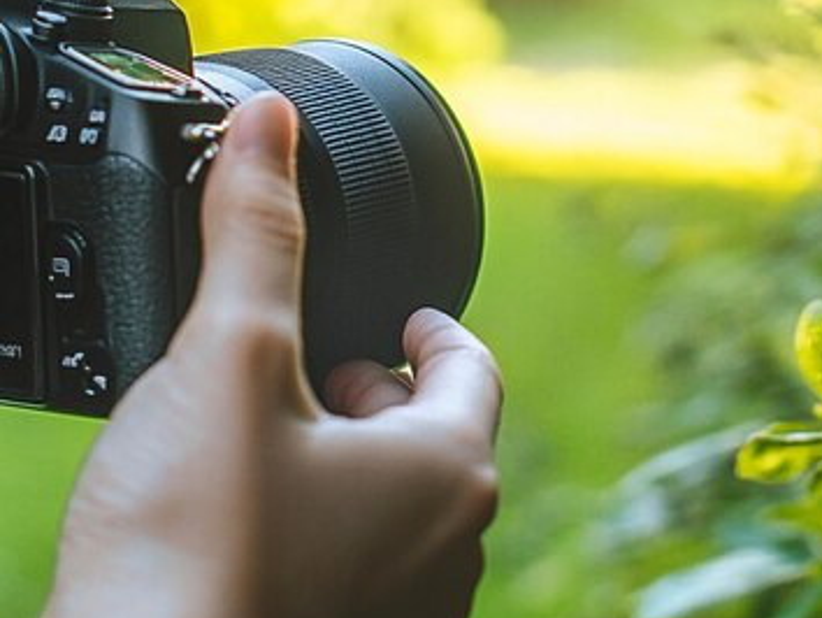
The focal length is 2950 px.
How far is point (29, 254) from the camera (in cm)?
76.7
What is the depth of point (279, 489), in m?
0.621
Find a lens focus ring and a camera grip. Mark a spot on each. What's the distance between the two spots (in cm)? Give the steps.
Lens focus ring: at (344, 140), depth ≈ 80.2 cm
Camera grip: at (126, 256), depth ≈ 73.6 cm
Gap across the image ≈ 5.8 cm
Depth gap = 80.2 − 73.6 = 6.6 cm
Straight-line distance = √(gap across the image² + depth gap²) = √(5.8² + 6.6²) = 8.8 cm
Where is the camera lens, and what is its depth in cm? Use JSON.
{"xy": [370, 191], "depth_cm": 79.4}
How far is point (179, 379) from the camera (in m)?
0.628
